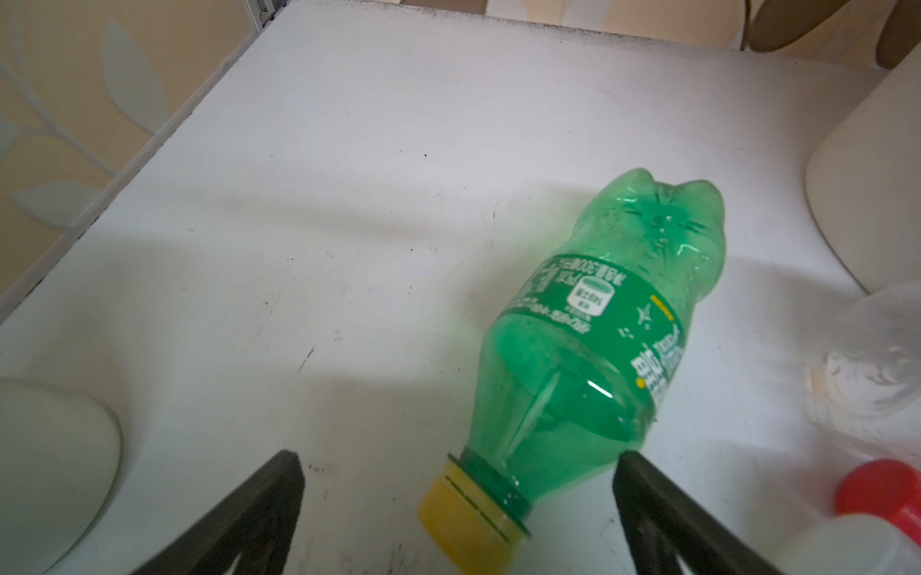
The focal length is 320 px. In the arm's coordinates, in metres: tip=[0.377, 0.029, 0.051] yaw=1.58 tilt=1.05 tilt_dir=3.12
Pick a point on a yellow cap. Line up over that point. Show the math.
Yellow cap: pixel (478, 535)
Going straight down, the gripper lands at: (455, 475)
Offset right in the image ≈ 0.006 m
Offset up in the image ≈ -0.014 m
Image right, in the arm's axes = (cos(yaw), sin(yaw)) = (cos(1.58), sin(1.58)) = (-0.009, 1.000)
Image up, in the arm's axes = (-sin(yaw), cos(yaw)) = (-1.000, -0.009)
Move = offset right × image right + offset up × image up = 0.006 × (-0.009, 1.000) + (-0.014) × (-1.000, -0.009) = (0.014, 0.006) m
Target = tip + move = (0.377, 0.029) + (0.014, 0.006) = (0.391, 0.035) m
Distance to move = √(0.014² + 0.006²) = 0.015 m
Already lined up (within 0.02 m)? 0.015 < 0.02, so yes
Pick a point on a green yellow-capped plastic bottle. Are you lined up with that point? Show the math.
Green yellow-capped plastic bottle: pixel (583, 344)
Going straight down, the gripper lands at: (455, 475)
Offset right in the image ≈ 0.038 m
Offset up in the image ≈ 0.031 m
Image right, in the arm's axes = (cos(yaw), sin(yaw)) = (cos(1.58), sin(1.58)) = (-0.009, 1.000)
Image up, in the arm's axes = (-sin(yaw), cos(yaw)) = (-1.000, -0.009)
Move = offset right × image right + offset up × image up = 0.038 × (-0.009, 1.000) + 0.031 × (-1.000, -0.009) = (-0.031, 0.038) m
Target = tip + move = (0.377, 0.029) + (-0.031, 0.038) = (0.346, 0.067) m
Distance to move = √((-0.031)² + 0.038²) = 0.049 m
Lined up (within 0.02 m)? 0.049 ≥ 0.02, so no
